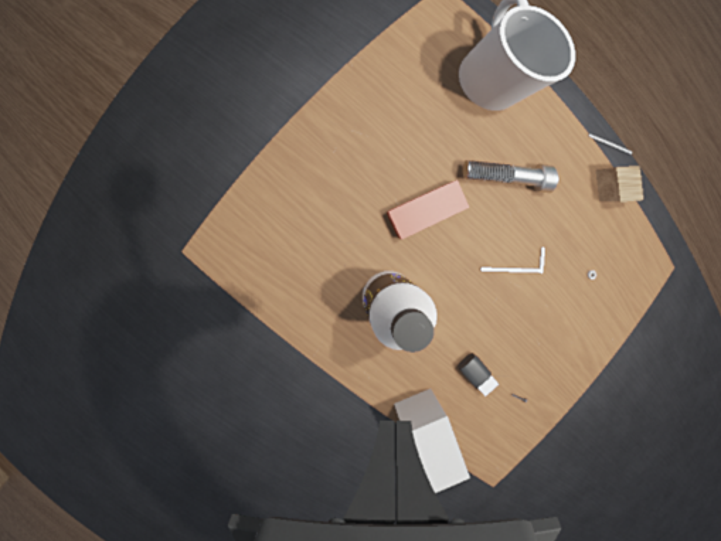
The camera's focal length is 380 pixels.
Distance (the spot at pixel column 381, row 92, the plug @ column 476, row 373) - 31.1 cm
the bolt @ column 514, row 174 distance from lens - 35.0 cm
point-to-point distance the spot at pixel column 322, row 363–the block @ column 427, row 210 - 19.0 cm
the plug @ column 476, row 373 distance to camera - 38.3 cm
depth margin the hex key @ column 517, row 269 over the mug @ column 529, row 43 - 8.5 cm
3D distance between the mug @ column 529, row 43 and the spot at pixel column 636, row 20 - 169.0 cm
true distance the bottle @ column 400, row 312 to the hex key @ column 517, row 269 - 18.6 cm
